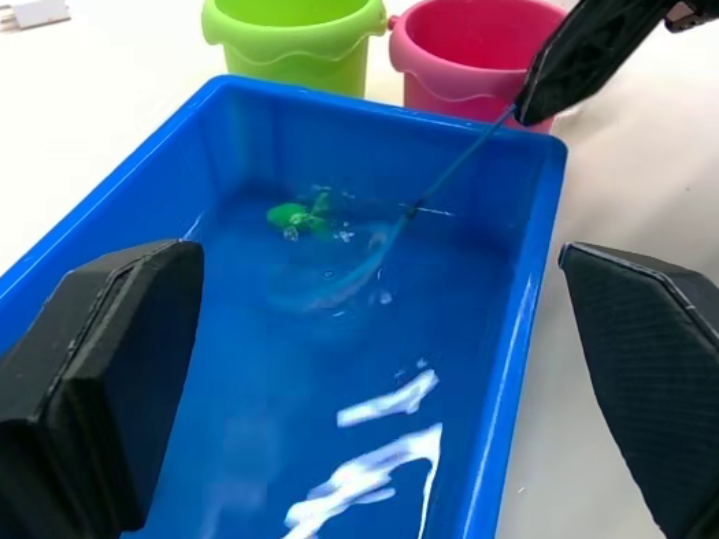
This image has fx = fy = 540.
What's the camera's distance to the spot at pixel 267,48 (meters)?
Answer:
about 0.287 meters
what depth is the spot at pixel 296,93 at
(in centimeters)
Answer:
about 27.7 centimeters
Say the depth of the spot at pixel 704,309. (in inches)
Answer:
about 2.6 inches
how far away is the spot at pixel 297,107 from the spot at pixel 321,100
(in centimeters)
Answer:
about 1.3 centimeters
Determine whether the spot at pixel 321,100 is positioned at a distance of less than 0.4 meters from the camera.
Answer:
yes
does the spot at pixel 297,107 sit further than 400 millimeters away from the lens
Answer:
no
